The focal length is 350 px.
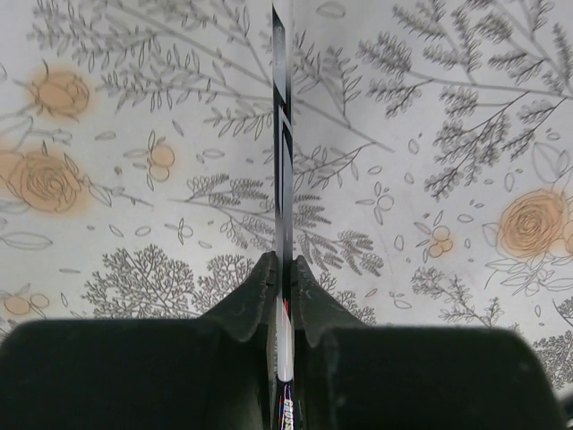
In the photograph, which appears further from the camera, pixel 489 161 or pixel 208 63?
pixel 489 161

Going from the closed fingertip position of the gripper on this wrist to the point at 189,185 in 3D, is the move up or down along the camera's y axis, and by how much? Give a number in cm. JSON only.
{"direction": "up", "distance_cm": 3.4}

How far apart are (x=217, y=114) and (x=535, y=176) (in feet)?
0.526

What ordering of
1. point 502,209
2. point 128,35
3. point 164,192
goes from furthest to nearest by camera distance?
point 502,209
point 164,192
point 128,35

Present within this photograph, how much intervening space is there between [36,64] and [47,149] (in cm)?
3.3

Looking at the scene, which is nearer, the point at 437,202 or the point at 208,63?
the point at 208,63

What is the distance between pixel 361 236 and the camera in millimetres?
177

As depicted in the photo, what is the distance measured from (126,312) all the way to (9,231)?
0.064 meters

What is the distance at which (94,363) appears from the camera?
0.103ft

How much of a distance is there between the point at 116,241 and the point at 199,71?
87 mm

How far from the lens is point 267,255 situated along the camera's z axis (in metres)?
0.146

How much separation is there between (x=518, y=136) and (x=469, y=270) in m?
0.073

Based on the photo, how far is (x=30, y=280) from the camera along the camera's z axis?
167mm

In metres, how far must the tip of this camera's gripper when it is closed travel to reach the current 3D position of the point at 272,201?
0.032

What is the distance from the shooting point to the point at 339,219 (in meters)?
0.172

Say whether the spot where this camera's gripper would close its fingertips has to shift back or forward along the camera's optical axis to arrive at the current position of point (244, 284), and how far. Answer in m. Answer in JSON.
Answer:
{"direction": "back", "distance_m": 0.042}

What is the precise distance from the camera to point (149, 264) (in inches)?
6.69

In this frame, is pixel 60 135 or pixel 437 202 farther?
pixel 437 202

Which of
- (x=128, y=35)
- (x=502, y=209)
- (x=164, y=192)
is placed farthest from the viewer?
(x=502, y=209)

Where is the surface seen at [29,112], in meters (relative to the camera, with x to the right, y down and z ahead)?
(-0.105, -0.043, 0.141)

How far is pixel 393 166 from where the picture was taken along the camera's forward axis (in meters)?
0.166

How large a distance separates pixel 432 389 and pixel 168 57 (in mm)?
148

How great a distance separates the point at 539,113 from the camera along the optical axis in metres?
0.164

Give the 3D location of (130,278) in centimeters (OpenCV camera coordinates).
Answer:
(-7.8, 2.9, 17.1)

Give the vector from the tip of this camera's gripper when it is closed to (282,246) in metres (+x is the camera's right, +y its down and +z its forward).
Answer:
(-0.001, -0.006, 0.014)

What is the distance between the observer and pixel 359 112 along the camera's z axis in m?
0.155

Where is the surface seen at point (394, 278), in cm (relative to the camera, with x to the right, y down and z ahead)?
(5.7, 3.2, 18.8)
